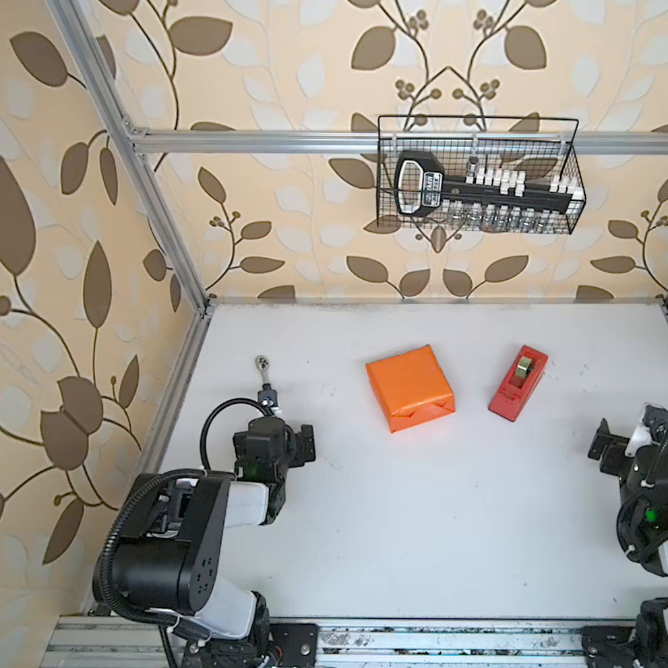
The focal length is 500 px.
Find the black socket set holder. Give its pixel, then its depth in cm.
(420, 184), 85.2 cm
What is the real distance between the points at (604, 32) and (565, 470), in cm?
76.2
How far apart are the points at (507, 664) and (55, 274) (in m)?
0.926
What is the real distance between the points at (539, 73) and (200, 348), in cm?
90.3
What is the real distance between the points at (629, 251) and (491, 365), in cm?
42.0
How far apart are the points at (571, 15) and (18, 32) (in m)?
0.822
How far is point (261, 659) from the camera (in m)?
0.685
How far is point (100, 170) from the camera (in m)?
0.889
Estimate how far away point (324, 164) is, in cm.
98.0
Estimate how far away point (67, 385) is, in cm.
79.7
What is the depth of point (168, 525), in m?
0.518
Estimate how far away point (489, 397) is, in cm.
104.1
